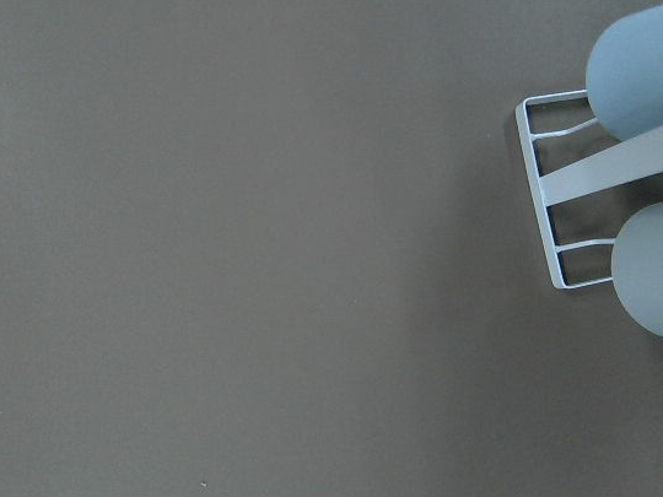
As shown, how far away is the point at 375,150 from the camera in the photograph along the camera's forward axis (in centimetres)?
40.4

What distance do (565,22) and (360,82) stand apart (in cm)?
16.1

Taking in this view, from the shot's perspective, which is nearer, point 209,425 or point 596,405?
point 209,425

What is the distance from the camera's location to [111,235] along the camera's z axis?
37.8 cm

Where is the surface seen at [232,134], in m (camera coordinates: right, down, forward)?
(-0.069, -0.080, 0.396)

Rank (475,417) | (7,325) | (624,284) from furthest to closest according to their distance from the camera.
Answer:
(475,417), (7,325), (624,284)

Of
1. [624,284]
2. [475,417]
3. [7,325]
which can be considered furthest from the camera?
[475,417]

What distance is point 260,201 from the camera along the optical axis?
0.393m

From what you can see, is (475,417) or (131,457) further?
(475,417)

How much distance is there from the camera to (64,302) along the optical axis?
1.213ft

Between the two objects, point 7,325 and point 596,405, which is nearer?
point 7,325

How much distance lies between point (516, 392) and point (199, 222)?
0.249 meters

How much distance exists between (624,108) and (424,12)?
0.584 ft

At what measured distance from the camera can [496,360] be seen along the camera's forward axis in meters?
0.401

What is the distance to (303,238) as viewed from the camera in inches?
15.53

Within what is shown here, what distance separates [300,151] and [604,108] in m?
0.192

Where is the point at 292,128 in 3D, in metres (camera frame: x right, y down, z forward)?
(-0.027, -0.085, 0.400)

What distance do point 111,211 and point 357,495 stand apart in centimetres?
25.2

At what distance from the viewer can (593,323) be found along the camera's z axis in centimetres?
40.8

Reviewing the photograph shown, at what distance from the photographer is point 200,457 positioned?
0.372m

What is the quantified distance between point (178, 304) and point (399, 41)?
0.244 metres

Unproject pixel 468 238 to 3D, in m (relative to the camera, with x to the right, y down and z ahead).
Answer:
(0.097, -0.007, 0.406)

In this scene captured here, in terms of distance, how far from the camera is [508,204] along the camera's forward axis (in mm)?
409
